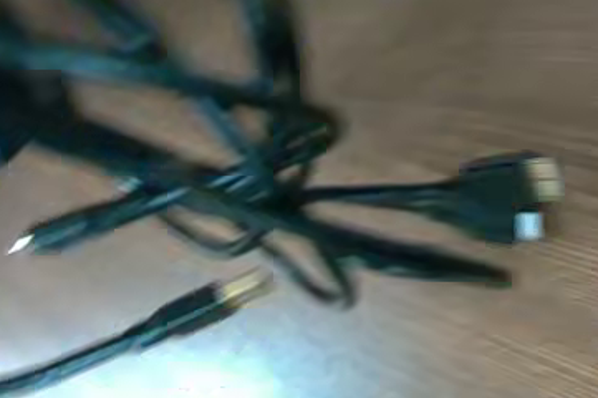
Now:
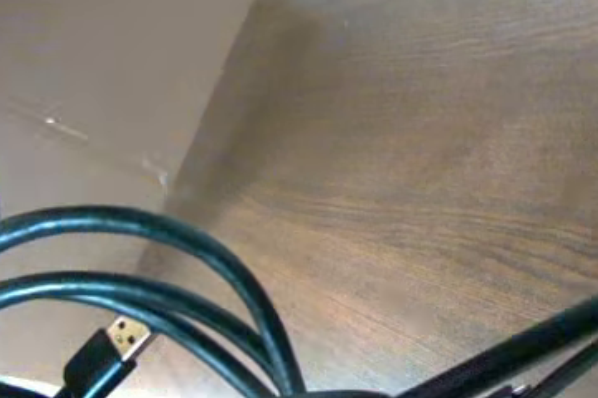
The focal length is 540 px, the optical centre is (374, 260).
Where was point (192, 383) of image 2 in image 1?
[30, 335]
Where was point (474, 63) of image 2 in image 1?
out of view
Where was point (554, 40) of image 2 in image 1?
out of view
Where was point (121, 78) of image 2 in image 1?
out of view
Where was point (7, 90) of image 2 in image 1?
out of view
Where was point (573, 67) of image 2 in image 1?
out of view
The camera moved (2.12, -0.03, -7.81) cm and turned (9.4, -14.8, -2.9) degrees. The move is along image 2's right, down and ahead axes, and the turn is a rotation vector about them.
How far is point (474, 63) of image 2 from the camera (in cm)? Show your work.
Match in image 1: out of view, so can't triangulate
Estimated depth ≈ 45.3 cm
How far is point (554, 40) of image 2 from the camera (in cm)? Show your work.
Match in image 1: out of view, so can't triangulate
Estimated depth ≈ 39.3 cm
